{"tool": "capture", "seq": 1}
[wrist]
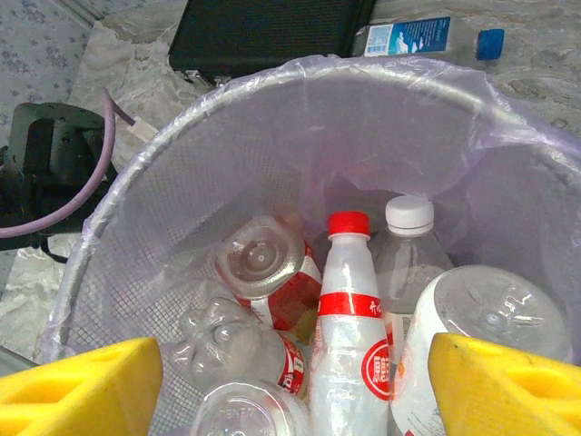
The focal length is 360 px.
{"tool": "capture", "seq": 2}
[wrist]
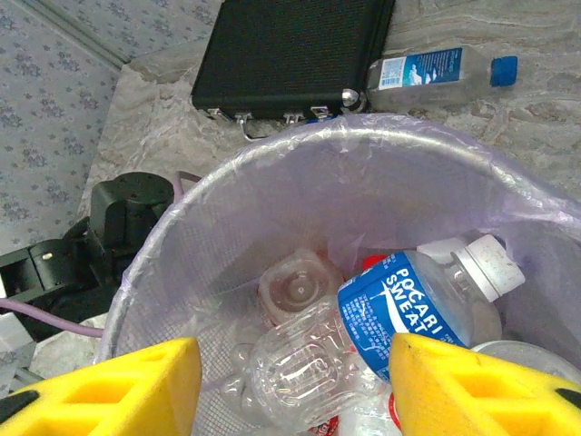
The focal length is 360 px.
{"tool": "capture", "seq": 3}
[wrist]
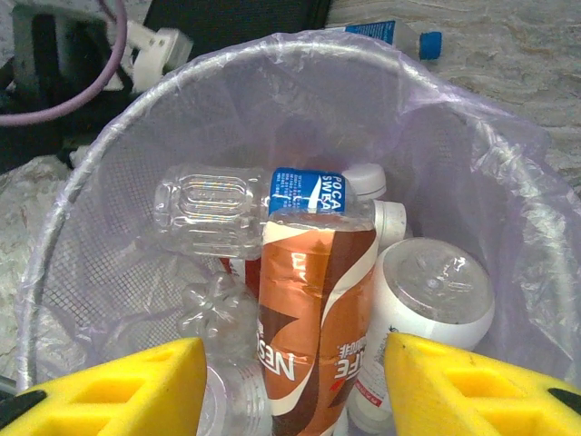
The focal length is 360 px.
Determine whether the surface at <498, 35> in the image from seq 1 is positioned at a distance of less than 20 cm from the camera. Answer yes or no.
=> no
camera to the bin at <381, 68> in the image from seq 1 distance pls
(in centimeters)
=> 14.4 cm
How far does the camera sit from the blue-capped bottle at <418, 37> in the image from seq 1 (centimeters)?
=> 39.0 cm
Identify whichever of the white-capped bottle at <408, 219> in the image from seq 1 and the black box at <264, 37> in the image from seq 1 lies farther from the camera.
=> the black box
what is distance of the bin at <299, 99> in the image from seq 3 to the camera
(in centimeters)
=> 20.1 cm
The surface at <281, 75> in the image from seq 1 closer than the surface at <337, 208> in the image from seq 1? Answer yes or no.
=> yes
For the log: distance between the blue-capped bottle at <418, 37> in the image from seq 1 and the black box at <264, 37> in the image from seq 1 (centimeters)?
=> 20.1 cm
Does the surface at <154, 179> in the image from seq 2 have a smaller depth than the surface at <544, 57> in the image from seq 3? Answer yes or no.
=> yes
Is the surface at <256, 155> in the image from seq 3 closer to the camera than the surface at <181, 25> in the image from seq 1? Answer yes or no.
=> yes
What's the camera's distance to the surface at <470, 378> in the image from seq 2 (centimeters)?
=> 7.0 cm
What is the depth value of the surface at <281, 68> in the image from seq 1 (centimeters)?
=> 16.5 cm
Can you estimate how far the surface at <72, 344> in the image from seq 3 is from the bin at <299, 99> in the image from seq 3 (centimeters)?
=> 19.3 cm
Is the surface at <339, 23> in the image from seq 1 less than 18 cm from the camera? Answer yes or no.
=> no
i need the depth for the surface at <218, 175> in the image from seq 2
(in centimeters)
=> 20.1 cm
